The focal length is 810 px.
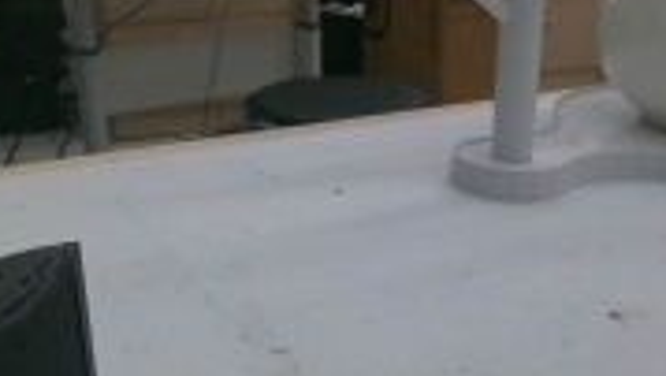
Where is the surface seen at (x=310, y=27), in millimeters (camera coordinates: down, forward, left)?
(-399, 2065, 50)

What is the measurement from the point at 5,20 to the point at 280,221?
94.03 inches

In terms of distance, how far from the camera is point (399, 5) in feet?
8.08

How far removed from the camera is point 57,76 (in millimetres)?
2602

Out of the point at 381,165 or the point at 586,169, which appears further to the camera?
the point at 381,165

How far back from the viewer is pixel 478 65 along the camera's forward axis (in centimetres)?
240.7

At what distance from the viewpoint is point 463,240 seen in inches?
13.07

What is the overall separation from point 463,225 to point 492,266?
0.132 feet

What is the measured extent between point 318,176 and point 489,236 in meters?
0.10

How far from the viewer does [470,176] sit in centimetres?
38.0

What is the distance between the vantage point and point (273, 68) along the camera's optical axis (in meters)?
2.10

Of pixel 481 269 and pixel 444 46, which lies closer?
pixel 481 269

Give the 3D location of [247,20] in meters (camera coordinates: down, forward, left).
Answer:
(-0.407, 2.026, 0.203)

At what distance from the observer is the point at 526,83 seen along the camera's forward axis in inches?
14.71

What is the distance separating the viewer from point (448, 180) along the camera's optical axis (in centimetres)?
40.0

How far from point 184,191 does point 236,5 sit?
6.866ft

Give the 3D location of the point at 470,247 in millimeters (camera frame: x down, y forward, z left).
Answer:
(24, 324, -56)

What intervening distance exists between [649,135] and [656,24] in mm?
62

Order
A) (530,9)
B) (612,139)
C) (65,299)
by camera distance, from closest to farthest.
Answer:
(65,299), (530,9), (612,139)

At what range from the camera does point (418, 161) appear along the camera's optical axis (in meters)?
0.43

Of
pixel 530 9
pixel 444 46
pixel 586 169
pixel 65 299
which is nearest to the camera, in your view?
pixel 65 299

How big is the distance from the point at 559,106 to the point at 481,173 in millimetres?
139

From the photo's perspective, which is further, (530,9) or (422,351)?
(530,9)
